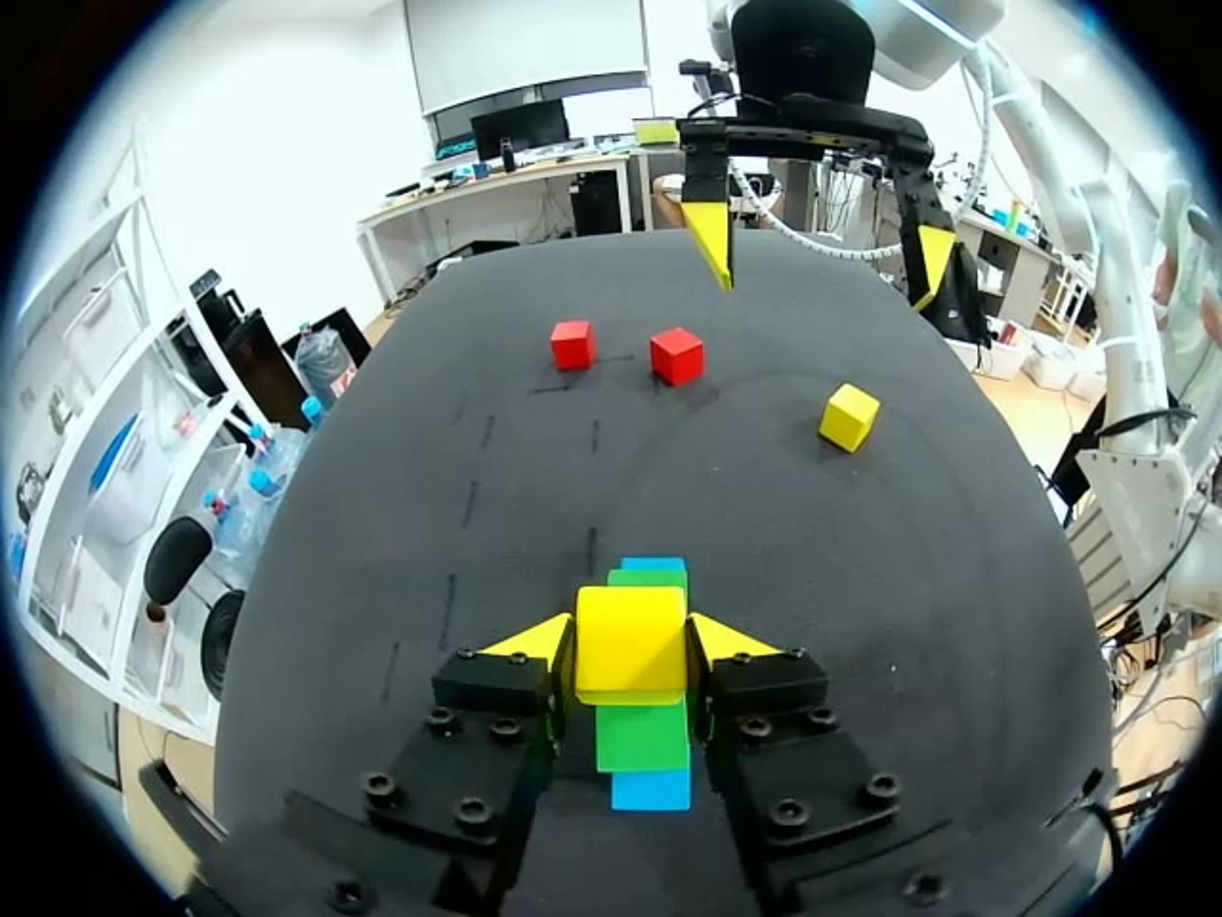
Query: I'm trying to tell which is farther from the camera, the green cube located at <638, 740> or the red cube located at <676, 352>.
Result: The red cube
